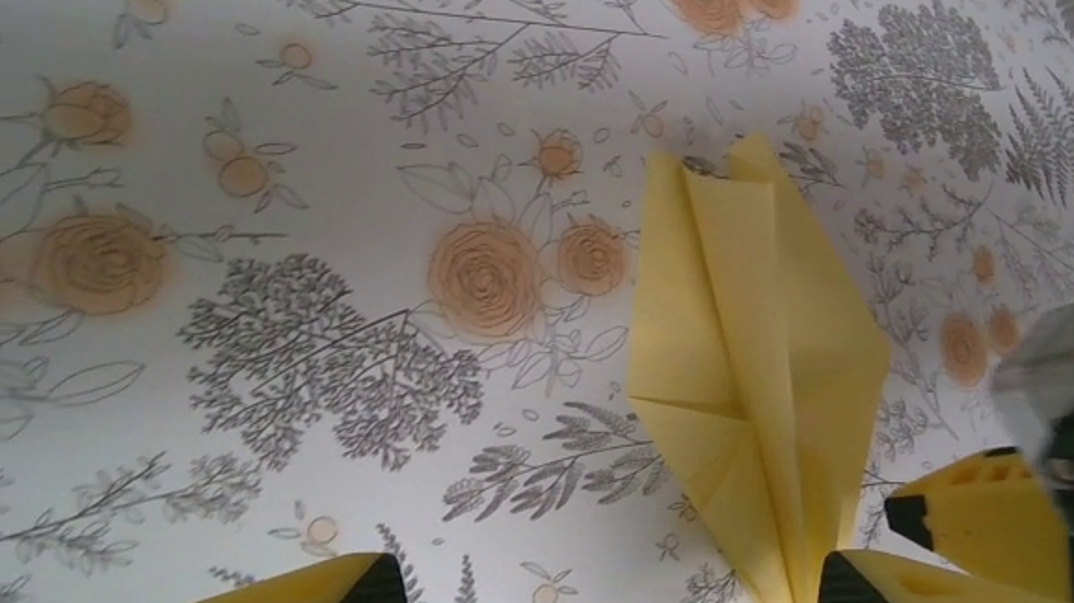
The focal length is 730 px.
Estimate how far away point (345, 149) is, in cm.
22.2
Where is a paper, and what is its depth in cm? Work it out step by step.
Location: (760, 360)
Endpoints: (648, 181), (852, 528)
Size in the image = √((852 - 648)² + (528 - 181)²) = 403 px
True size ≈ 15.8 cm
Distance = focal length × true size / size in the image = 730 × 15.8 / 403 = 28.6 cm
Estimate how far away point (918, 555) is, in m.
0.324
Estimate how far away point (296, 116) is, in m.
0.216
